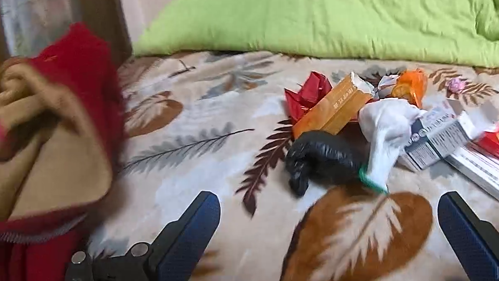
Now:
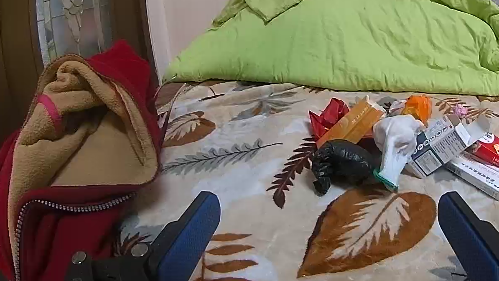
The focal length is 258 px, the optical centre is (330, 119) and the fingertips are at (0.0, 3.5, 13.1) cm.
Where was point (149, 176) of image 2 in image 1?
[103, 190]
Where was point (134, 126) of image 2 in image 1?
[83, 133]
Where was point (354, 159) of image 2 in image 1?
[336, 158]
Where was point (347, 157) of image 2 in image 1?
[328, 155]
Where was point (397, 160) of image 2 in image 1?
[388, 155]
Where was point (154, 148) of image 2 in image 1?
[106, 156]
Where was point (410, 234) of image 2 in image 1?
[402, 251]
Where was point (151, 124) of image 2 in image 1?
[108, 120]
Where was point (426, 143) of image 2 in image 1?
[422, 133]
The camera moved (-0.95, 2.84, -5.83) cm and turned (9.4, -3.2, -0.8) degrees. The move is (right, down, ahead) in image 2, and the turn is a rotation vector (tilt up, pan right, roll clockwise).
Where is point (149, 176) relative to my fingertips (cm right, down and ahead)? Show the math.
In image 1: (103, 190)
Lens distortion: too large to triangulate
Estimated depth ≈ 21.7 cm
Right of the camera ≈ -18.9 cm
Down from the camera ≈ 6.0 cm
From the fingertips = (right, down, depth) − fingertips = (-18.9, 6.0, 21.7) − (0.0, 3.5, 13.1) = (-18.9, 2.5, 8.6) cm
Between the fingers? no
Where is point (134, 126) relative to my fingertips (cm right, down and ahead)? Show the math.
In image 1: (83, 133)
Lens distortion: noticeable, but triangulation still works here
Corrected for the turn = (83, 133) rotated by (-9.4, 3.2, 0.8) degrees = (104, 171)
Disparity in y = 171 − 126 = 45 px
Pixels from centre = 171 − 119 = 52 px
Depth = (focal length × move down − pixels from centre × move ahead) / disparity = (258 × 2.84 − 52 × (-5.83)) / 45 = (732.72 − (-303.16)) / 45 = 1035.88 / 45 = 23.0 cm
Right of the camera ≈ -22.1 cm
Down from the camera ≈ 0.8 cm
From the fingertips = (right, down, depth) − fingertips = (-22.1, 0.8, 23.0) − (0.0, 3.5, 13.1) = (-22.1, -2.7, 9.9) cm
Between the fingers? no
